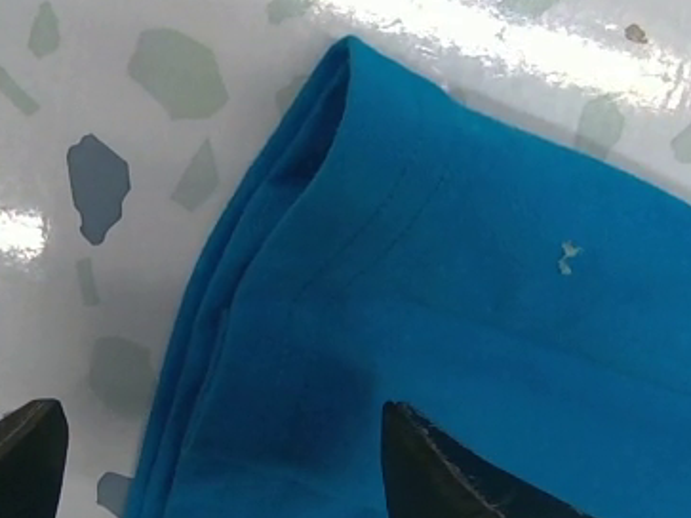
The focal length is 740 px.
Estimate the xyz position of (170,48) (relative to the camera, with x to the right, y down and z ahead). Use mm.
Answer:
(-34, -40, 141)

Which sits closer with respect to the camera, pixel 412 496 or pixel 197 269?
pixel 412 496

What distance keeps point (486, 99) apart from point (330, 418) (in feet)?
0.245

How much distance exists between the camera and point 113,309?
153 mm

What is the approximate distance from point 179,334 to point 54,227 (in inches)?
1.35

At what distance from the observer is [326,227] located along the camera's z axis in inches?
5.86

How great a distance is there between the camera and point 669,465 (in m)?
0.177

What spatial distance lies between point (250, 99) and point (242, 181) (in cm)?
1.6

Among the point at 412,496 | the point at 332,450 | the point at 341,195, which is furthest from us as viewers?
the point at 332,450

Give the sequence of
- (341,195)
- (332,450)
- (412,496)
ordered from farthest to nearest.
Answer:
(332,450), (341,195), (412,496)

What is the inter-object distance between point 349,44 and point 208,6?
28 mm

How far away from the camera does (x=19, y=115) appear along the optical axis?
5.50 inches

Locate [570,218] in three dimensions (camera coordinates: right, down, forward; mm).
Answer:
(44, -8, 154)

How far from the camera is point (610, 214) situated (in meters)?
0.155

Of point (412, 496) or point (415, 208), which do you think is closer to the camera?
point (412, 496)

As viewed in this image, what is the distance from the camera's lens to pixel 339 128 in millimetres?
141

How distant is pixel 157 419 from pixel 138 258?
1.47 inches

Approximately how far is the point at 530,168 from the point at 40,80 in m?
0.096

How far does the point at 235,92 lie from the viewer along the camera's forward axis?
14.5cm

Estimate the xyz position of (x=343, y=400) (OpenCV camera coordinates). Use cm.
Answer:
(-0.1, 3.1, 16.3)

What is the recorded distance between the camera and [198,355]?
0.155 m

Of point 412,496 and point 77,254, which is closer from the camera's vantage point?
point 412,496

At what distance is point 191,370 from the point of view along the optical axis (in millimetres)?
156
